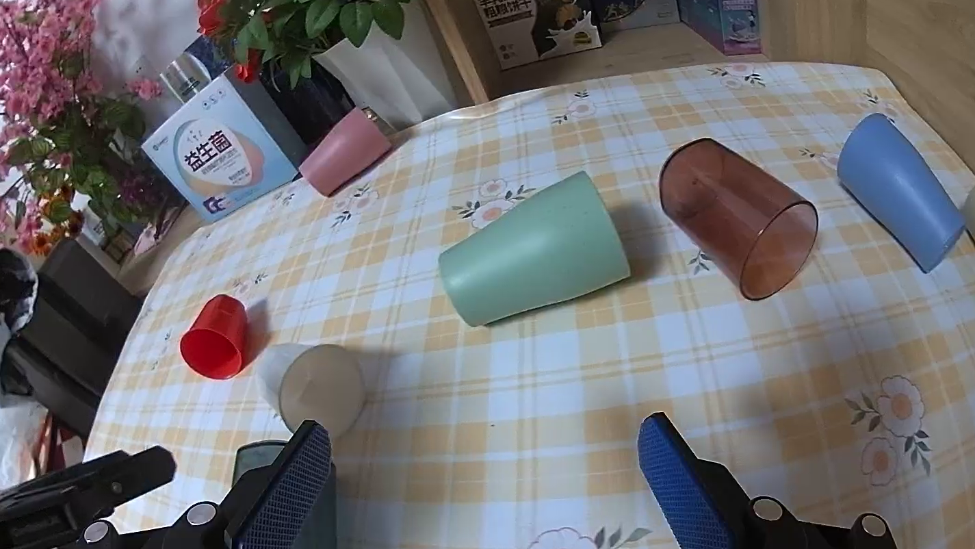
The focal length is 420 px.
Question: If the white flowerpot and the brown cup at (744, 218) exchange spots in this image, where does the white flowerpot sit relative to the brown cup at (744, 218), right or left?
Answer: right

Question: In a mirrored, selfie-style preview of this shot, which way from the brown cup at (744, 218) is the green cup at (553, 250): left or right?
Answer: right

Question: If the white flowerpot were shoved straight away from the green cup at (553, 250), which way would it slide in the camera's view, right or left?
Answer: left

